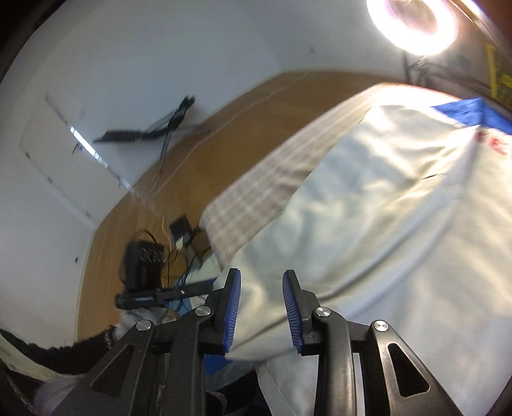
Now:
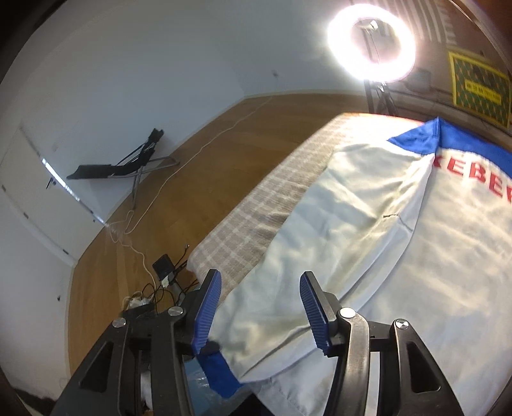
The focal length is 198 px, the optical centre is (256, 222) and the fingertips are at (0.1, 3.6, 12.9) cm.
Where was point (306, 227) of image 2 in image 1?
[335, 180]
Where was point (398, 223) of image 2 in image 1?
[442, 187]
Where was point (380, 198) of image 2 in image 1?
[420, 159]
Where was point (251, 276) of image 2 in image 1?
[265, 231]
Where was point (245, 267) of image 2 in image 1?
[260, 222]
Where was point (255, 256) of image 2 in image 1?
[273, 211]
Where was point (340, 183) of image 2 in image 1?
[376, 138]
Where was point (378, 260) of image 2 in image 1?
[417, 226]
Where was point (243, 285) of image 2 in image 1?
[254, 243]
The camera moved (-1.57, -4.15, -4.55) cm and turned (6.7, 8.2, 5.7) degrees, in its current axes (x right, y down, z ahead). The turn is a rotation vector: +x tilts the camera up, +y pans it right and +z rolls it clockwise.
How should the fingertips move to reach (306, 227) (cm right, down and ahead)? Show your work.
Match in image 1: (335, 180)
Lens distortion: too large to triangulate
Estimated depth ≈ 29.3 cm
Right of the camera ≈ 7.6 cm
Down from the camera ≈ 0.7 cm
From the fingertips = (right, down, depth) - fingertips = (7.6, 0.7, 29.3) - (0.1, 3.6, 12.9) = (7.5, -2.9, 16.4) cm
Between the fingers? no
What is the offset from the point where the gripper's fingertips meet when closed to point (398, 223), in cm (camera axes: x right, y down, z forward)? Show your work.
Match in image 1: (442, 187)
Lens distortion: too large to triangulate
Estimated depth ≈ 22.9 cm
Right of the camera ≈ 20.2 cm
Down from the camera ≈ 0.1 cm
From the fingertips = (right, down, depth) - fingertips = (20.2, 0.1, 22.9) - (0.1, 3.6, 12.9) = (20.1, -3.5, 10.0) cm
Between the fingers? no
